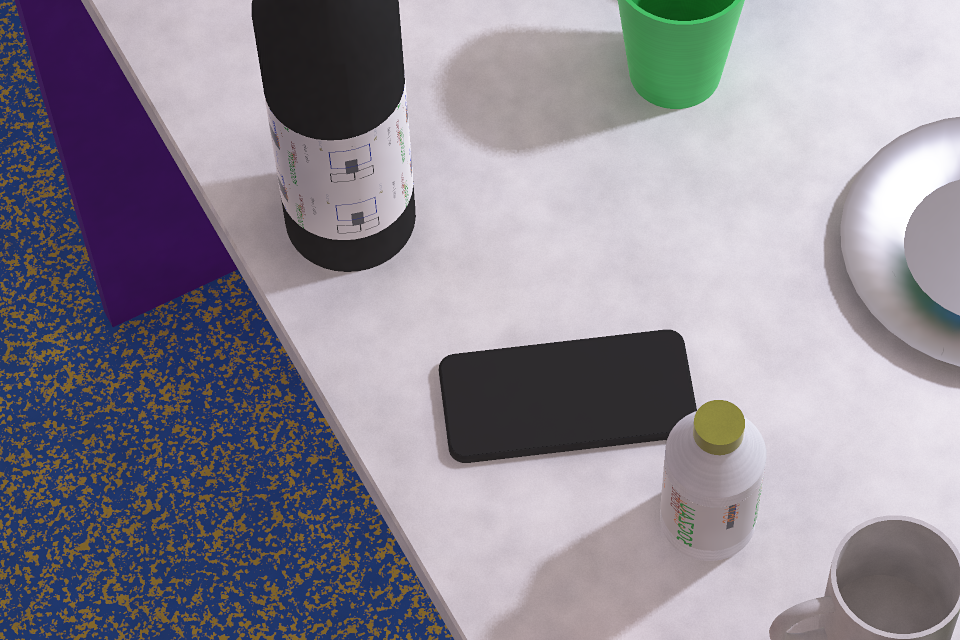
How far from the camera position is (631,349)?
1692mm

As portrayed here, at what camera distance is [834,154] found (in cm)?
177.4

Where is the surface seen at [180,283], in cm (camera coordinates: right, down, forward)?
(-29.6, -3.6, 259.0)

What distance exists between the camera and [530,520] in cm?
164.1

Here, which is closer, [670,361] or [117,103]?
[670,361]

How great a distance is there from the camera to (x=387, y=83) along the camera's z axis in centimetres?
158.1

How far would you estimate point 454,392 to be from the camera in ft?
5.508

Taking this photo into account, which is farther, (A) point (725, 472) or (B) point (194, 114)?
(B) point (194, 114)

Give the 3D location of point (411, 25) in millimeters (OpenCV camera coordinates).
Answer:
(-48, -207, 1837)

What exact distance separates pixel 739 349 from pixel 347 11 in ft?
1.190

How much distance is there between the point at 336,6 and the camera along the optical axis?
1.516 m

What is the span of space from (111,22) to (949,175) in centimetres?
59.2

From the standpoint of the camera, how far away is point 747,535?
1.616 m

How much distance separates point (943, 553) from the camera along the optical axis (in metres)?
1.550

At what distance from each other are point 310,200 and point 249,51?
0.202 m

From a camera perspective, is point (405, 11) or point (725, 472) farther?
point (405, 11)
